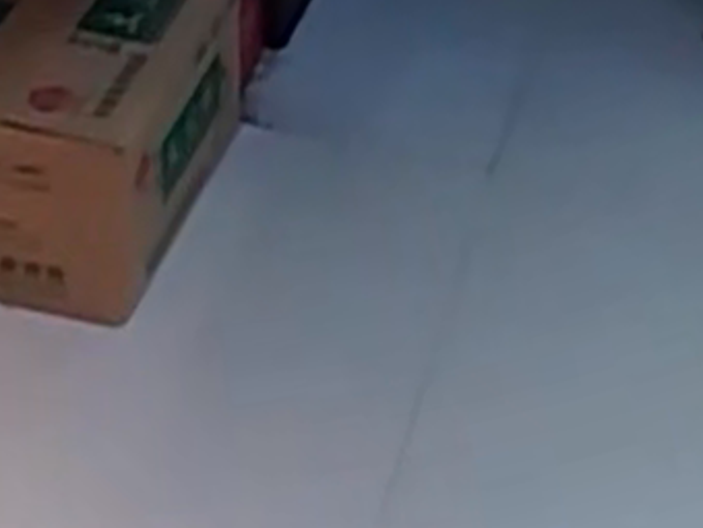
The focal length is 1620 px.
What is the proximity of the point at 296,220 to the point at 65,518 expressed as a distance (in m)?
0.426

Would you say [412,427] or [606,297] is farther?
[606,297]

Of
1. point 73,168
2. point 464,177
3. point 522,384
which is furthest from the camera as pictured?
point 464,177

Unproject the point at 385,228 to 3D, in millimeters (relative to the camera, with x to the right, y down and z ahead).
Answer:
(36, -37, 1691)

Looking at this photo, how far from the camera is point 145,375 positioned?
1.535 m

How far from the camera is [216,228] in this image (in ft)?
5.507

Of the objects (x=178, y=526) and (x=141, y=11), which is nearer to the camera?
(x=178, y=526)

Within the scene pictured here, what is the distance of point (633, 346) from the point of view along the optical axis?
5.499 feet

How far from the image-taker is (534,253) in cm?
170.8

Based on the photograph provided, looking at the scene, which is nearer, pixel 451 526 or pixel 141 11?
pixel 451 526

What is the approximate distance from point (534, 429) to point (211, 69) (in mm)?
469

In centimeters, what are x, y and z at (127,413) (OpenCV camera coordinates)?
(-20.7, 13.7, 151.9)

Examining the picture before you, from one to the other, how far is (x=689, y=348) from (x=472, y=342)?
248 mm

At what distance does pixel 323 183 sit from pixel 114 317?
32.6cm

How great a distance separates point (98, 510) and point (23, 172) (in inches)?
11.91

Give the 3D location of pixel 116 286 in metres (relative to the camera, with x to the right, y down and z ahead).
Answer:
(-0.215, 0.021, 1.501)

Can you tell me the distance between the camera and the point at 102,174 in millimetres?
1415

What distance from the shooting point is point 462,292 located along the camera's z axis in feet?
5.333

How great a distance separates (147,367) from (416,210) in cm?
34.9

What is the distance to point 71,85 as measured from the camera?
4.842 ft

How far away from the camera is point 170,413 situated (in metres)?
1.517

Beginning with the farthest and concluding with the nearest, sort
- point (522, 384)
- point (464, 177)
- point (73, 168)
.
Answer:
1. point (464, 177)
2. point (522, 384)
3. point (73, 168)

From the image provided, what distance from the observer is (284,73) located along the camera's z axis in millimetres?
1914
